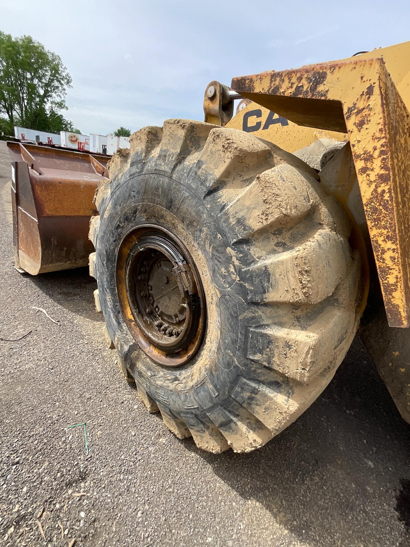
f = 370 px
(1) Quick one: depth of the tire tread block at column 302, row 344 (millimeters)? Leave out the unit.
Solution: 1405
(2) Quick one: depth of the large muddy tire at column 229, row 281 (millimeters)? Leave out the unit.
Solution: 1561
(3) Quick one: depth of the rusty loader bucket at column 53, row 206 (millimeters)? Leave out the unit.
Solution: 3372
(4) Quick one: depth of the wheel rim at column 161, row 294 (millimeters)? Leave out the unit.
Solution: 2189
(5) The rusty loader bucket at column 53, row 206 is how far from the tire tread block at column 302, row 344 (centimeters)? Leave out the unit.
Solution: 277.7
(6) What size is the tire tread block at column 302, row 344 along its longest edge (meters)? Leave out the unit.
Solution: 0.421
